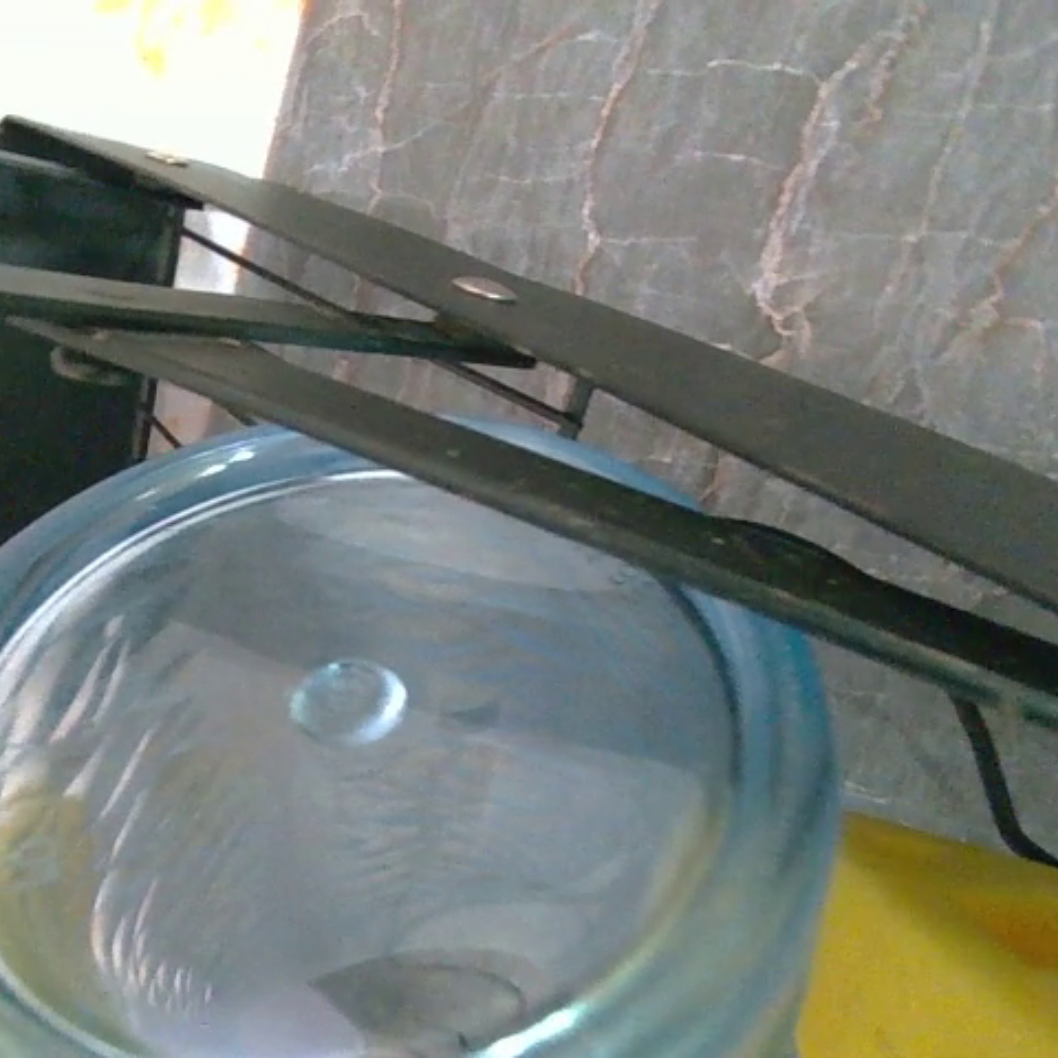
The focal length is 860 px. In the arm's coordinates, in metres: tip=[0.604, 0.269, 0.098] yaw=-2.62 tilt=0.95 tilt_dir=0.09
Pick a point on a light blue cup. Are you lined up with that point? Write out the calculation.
Light blue cup: at (287, 754)
Spot straight below the gripper: (415, 845)
Gap right in the picture ≈ -0.003 m
Gap up in the picture ≈ 0.012 m
Picture right, in the arm's axes = (cos(yaw), sin(yaw)) = (cos(-2.62), sin(-2.62)) = (-0.867, -0.498)
Picture up, in the arm's axes = (-sin(yaw), cos(yaw)) = (0.498, -0.867)
Move = gap right * picture right + gap up * picture up = -0.003 * (-0.867, -0.498) + 0.012 * (0.498, -0.867) = (0.009, -0.009) m
Target = tip + move = (0.604, 0.269) + (0.009, -0.009) = (0.613, 0.260) m
Length of the move = sqrt(0.009^2 + (-0.009)^2) = 0.013 m
Lined up (within 0.02 m)? 0.013 < 0.02, so yes
